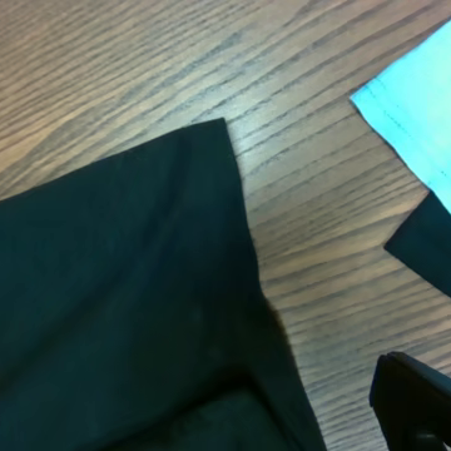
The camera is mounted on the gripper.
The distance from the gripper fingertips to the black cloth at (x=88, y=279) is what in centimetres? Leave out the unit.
15.7
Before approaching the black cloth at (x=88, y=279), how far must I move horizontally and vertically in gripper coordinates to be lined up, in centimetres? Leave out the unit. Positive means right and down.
-5.7, 5.9
